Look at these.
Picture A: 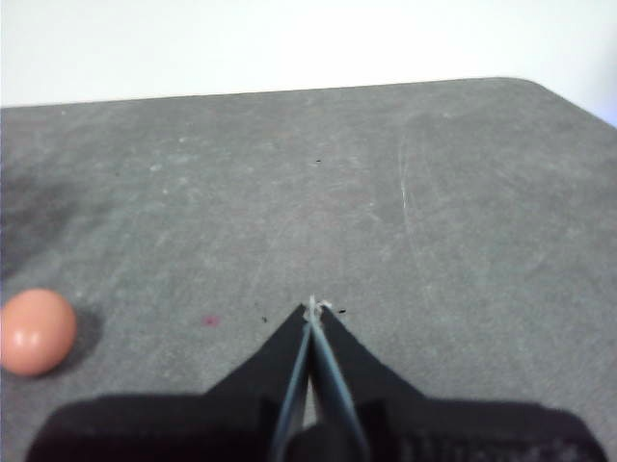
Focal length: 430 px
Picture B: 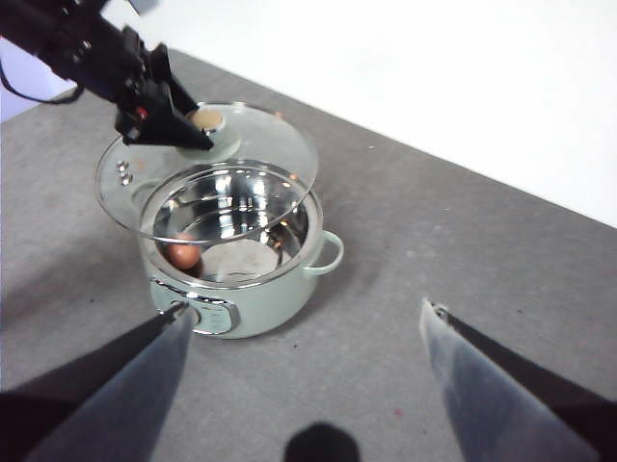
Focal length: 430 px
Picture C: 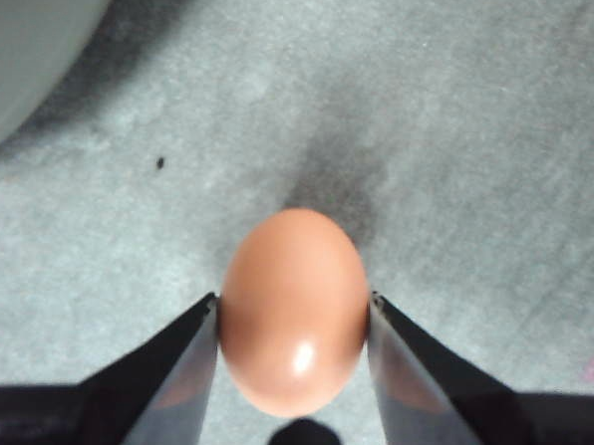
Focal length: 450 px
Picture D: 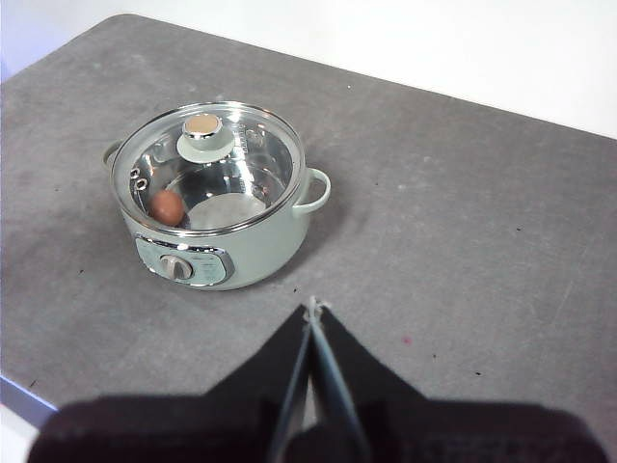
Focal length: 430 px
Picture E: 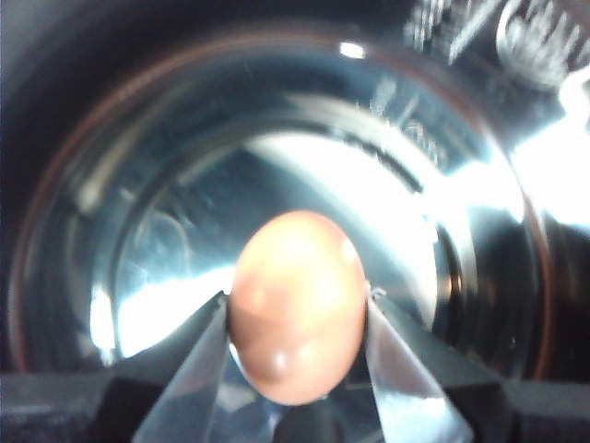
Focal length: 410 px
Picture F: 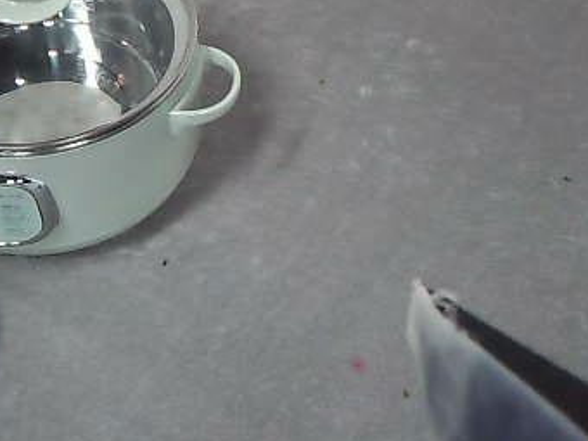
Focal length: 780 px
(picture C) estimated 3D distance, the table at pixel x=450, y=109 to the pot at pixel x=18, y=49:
116 millimetres
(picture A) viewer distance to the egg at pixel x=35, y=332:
248 millimetres
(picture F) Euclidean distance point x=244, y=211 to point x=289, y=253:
50 millimetres
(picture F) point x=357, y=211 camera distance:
628 millimetres
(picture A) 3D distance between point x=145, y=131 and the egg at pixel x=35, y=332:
394 millimetres
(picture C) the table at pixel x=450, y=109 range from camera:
139 millimetres
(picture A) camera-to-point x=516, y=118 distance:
573 millimetres
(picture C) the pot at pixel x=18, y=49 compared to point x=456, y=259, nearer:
The pot at pixel x=18, y=49
